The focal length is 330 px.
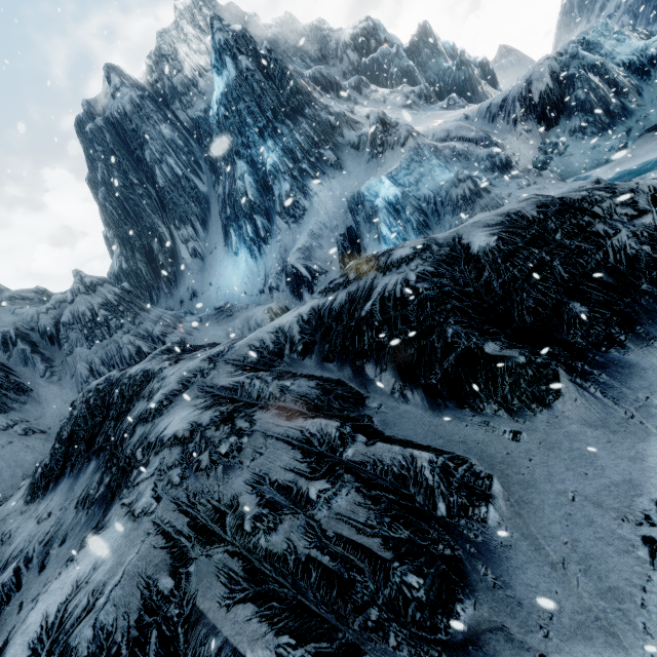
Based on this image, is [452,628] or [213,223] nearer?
[452,628]

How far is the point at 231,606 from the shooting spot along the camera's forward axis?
114 inches

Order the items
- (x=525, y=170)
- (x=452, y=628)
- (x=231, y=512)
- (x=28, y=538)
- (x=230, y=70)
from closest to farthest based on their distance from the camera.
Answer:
(x=452, y=628)
(x=231, y=512)
(x=28, y=538)
(x=525, y=170)
(x=230, y=70)

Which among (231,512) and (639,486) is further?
(231,512)

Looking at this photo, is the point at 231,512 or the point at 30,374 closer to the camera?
the point at 231,512

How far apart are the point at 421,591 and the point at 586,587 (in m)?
1.22

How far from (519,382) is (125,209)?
112 feet

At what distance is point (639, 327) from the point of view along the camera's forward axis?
3939 millimetres

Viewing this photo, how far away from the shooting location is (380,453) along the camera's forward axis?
3.78m

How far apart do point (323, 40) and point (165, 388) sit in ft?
139

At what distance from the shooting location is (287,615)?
8.99ft

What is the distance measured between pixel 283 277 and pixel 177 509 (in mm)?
16947

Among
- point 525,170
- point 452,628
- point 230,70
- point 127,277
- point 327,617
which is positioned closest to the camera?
point 452,628

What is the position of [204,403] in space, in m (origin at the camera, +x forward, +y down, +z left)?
(5.46, 1.25, 2.05)

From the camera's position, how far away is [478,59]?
31875mm

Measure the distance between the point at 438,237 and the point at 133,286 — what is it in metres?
30.4

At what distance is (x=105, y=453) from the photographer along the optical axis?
737 cm

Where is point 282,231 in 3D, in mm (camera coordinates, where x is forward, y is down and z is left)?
(21000, -6202, 2920)

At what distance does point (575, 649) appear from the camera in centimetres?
225

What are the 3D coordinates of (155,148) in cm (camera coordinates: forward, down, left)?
(2845, -1560, 1498)

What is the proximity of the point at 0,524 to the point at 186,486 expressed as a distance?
7635mm

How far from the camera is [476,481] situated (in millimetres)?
3299

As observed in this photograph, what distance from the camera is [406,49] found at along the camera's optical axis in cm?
3062
